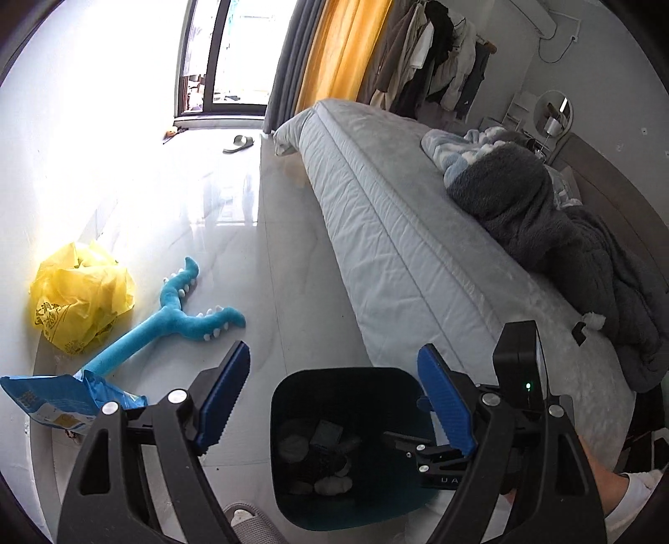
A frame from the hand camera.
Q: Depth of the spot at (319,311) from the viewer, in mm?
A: 736 millimetres
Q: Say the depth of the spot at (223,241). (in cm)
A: 82.4 centimetres
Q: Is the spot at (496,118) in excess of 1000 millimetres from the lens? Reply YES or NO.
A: YES
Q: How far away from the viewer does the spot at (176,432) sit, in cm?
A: 5.4 centimetres
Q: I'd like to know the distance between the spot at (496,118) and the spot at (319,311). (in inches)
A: 103.4 inches
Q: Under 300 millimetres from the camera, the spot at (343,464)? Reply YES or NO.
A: NO
